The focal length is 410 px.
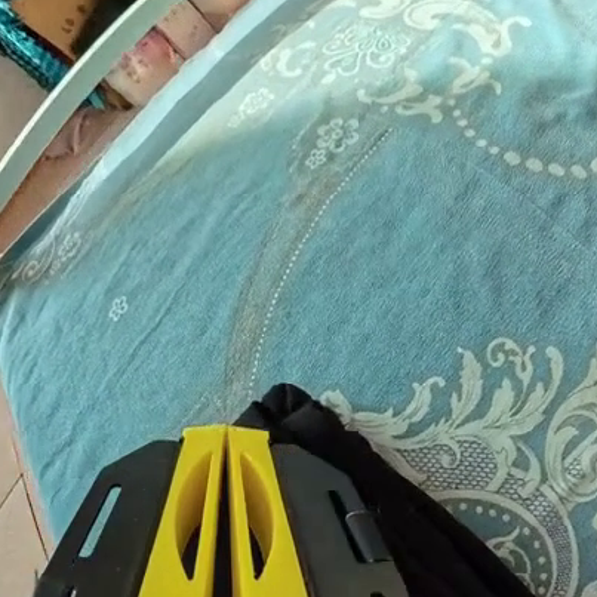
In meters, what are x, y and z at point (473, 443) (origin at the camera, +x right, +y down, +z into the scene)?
(0.107, 0.078, 0.230)

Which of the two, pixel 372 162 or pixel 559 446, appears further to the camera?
pixel 372 162

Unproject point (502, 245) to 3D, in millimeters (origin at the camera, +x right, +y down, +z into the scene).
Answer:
(139, -43, 279)

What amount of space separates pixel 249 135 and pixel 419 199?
0.674 ft

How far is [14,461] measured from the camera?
5.108 feet

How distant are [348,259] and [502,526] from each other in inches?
8.24

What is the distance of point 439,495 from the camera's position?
0.22 metres

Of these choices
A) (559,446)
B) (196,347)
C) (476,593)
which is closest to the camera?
(476,593)

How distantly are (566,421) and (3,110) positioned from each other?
3301mm

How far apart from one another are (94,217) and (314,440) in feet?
1.46

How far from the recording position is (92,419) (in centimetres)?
35.9

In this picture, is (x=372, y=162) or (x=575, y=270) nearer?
(x=575, y=270)

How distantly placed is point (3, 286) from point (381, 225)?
0.55 meters

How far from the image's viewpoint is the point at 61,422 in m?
0.38

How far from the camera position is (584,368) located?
0.22 meters

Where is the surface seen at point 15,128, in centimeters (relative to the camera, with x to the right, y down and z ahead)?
(-183.7, -135.0, 247.0)

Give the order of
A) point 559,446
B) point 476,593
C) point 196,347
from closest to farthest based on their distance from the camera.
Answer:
point 476,593
point 559,446
point 196,347

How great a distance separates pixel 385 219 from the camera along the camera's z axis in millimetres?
325

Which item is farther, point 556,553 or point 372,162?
point 372,162

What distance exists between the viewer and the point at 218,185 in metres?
0.42

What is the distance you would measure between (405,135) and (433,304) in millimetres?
160

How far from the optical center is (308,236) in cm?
34.8

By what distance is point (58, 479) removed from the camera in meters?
0.34
